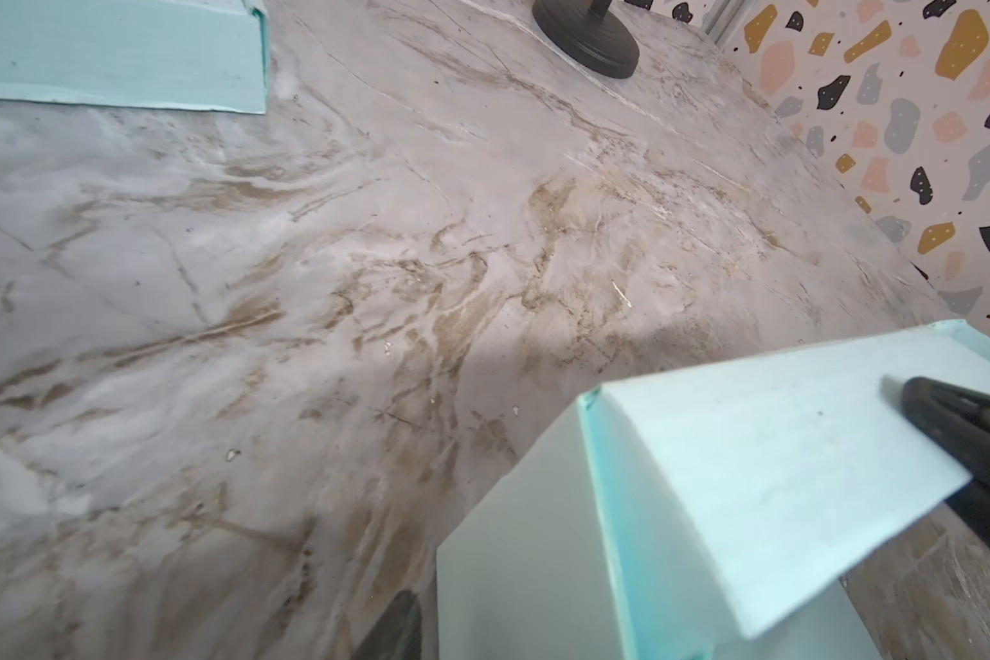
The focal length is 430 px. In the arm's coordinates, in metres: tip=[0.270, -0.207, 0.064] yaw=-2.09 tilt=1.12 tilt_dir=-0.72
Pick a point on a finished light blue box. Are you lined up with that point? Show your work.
Finished light blue box: pixel (105, 35)
Going straight down, the gripper lands at: (516, 620)
Offset right in the picture ≈ -0.156 m
Offset up in the picture ≈ 0.179 m
Picture right, in the arm's axes = (cos(yaw), sin(yaw)) = (cos(-2.09), sin(-2.09)) = (-0.496, -0.868)
Picture up, in the arm's axes = (-sin(yaw), cos(yaw)) = (0.868, -0.496)
Move = offset right · picture right + offset up · picture up = -0.156 · (-0.496, -0.868) + 0.179 · (0.868, -0.496) = (0.233, 0.047) m
New position = tip + move = (0.270, -0.207) + (0.233, 0.047) = (0.503, -0.160) m
Length of the move = √(0.233² + 0.047²) = 0.238 m
Lined up (within 0.02 m)? 0.238 ≥ 0.02, so no
